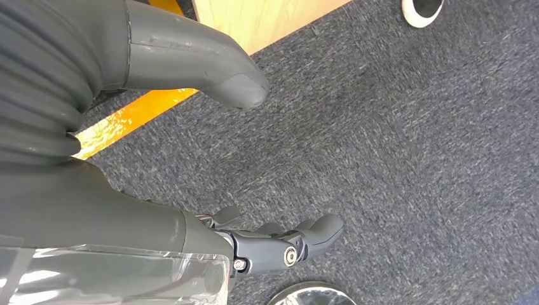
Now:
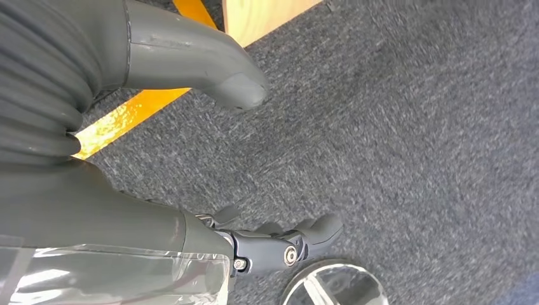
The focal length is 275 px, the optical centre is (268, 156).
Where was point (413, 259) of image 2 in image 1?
[394, 283]
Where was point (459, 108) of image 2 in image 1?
[441, 133]
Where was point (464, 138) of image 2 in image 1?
[446, 162]
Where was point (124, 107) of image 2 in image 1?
[105, 121]
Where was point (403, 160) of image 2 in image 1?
[384, 183]
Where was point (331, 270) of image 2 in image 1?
[309, 293]
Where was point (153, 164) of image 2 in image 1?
[132, 179]
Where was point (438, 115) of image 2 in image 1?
[420, 139]
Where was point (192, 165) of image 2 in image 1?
[171, 182]
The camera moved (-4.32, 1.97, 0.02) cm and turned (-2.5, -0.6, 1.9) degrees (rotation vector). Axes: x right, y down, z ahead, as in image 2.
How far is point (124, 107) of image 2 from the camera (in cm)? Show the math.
Match in image 1: (105, 121)
Lens distortion: small
With the camera's turn undone = (105, 121) rotated by (2.5, 0.6, -1.9) degrees = (107, 114)
Shift in x = 107 - 124 = -17 px
Pixels from centre = 107 - 268 = -161 px
Depth = (focal length · move right - pixels from centre · move ahead) / shift = (275 · (-4.32) - (-161) · 0.02) / (-17) = (-1188 - (-3.22)) / (-17) = -1184.78 / (-17) = 69.7 cm
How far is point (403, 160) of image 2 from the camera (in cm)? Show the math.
Match in image 1: (384, 183)
Lens distortion: small
With the camera's turn undone = (384, 183) rotated by (2.5, 0.6, -1.9) degrees = (388, 167)
Shift in x = 388 - 403 = -15 px
Pixels from centre = 388 - 268 = 120 px
Depth = (focal length · move right - pixels from centre · move ahead) / shift = (275 · (-4.32) - 120 · 0.02) / (-15) = (-1188 - 2.4) / (-15) = -1190.4 / (-15) = 79.4 cm
